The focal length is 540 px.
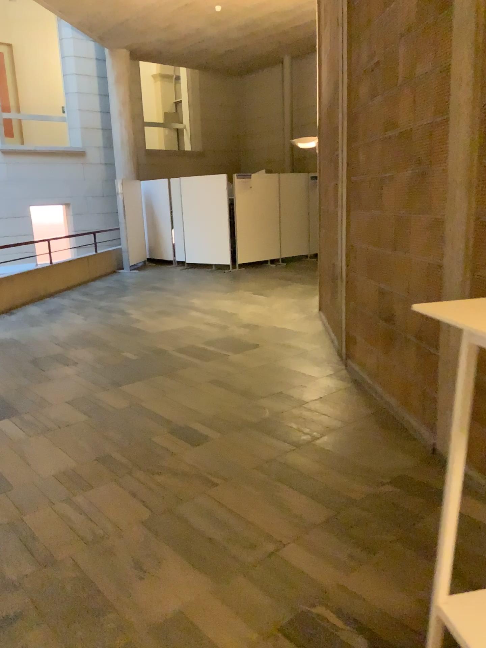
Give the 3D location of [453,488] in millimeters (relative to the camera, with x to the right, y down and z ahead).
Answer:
(603, 490, 1541)

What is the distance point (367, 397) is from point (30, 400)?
257 cm

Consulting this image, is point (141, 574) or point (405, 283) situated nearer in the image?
point (141, 574)

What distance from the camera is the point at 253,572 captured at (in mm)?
2166

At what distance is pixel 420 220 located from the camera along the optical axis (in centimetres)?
313

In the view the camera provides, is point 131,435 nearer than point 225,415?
Yes

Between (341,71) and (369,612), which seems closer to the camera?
(369,612)

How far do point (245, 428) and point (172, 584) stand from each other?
1462 millimetres

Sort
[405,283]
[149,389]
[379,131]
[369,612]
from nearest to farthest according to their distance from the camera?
[369,612] < [405,283] < [379,131] < [149,389]

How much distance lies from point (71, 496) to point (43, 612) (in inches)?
32.1

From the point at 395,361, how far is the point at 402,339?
0.72 ft

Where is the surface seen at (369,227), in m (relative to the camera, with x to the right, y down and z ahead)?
(0.95, -0.66, 4.02)

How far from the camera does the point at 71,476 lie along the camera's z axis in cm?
298

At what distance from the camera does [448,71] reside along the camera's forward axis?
2.62 m

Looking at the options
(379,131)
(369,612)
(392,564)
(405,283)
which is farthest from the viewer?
(379,131)

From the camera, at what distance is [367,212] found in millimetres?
4059

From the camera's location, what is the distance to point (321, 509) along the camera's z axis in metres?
2.57

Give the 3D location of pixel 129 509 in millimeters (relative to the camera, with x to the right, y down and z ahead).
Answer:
(-553, 941, 2646)

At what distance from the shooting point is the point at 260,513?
2.55m

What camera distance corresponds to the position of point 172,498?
2719 mm

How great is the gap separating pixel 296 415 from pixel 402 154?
5.95 feet

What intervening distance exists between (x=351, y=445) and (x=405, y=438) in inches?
13.6

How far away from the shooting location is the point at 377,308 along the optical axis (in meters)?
3.95
